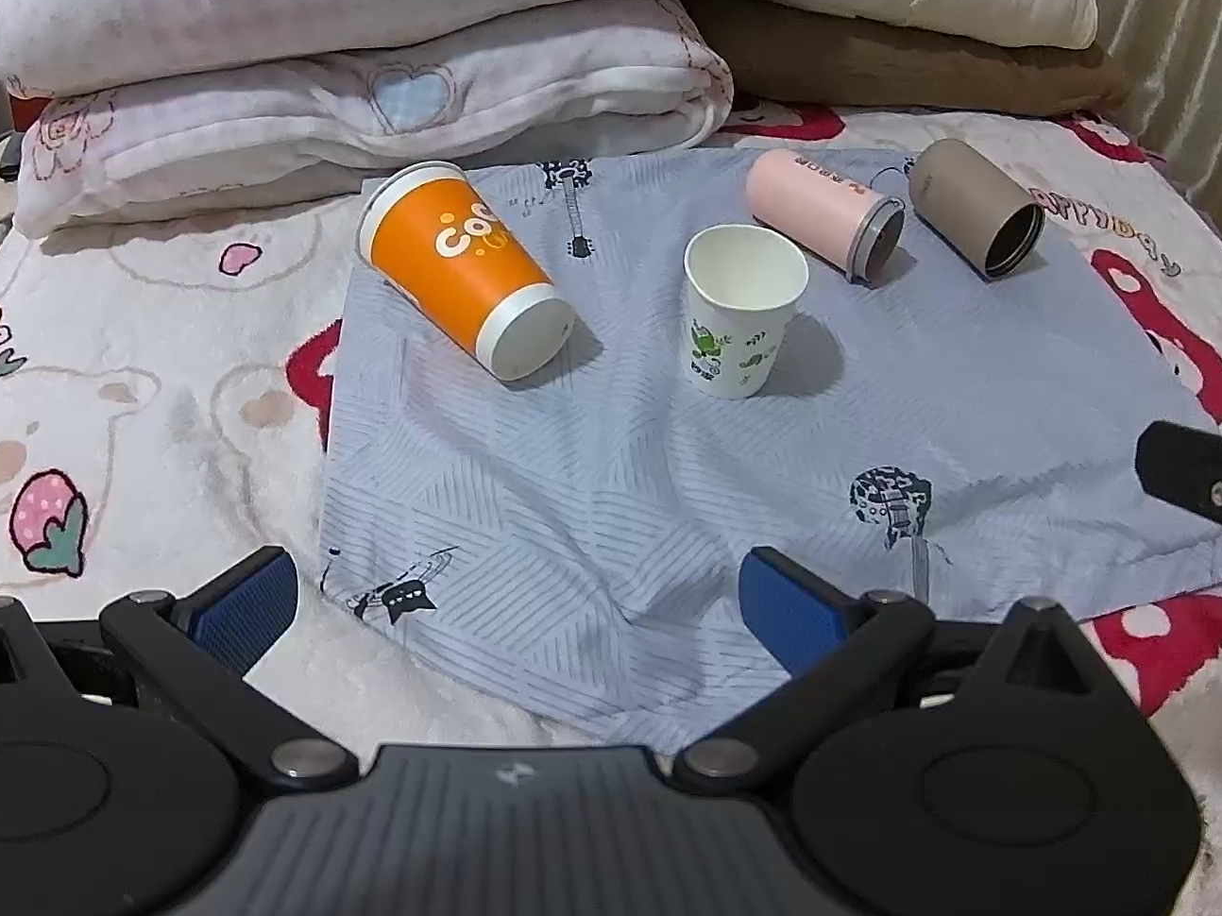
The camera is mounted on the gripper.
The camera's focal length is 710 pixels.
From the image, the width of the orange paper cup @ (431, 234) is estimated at 68 mm.
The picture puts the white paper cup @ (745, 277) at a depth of 368 mm.
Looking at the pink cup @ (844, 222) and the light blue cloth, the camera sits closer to the light blue cloth.
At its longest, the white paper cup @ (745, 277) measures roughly 97 mm.
